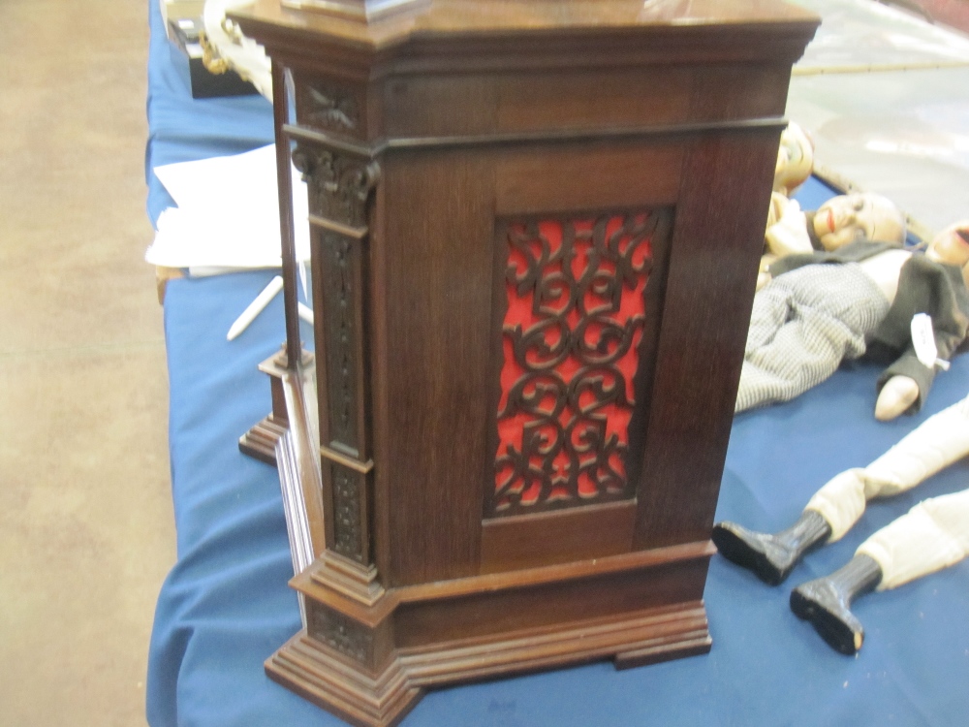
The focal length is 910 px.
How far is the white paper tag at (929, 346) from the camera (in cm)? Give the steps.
Edge pixels: (918, 313), (942, 370)
Physical size ≈ 8.2 cm
Size in pixels = √((942 − 918)² + (370 − 313)²) = 62 px
Depth = focal length × physical size ÷ size in pixels = 910 × 8.2 ÷ 62 = 120.4 cm
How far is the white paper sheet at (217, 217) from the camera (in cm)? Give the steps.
Edge pixels: (146, 252), (309, 252)
Physical size ≈ 25.8 cm
Size in pixels = 309 − 146 = 163 px
Depth = focal length × physical size ÷ size in pixels = 910 × 25.8 ÷ 163 = 144.0 cm
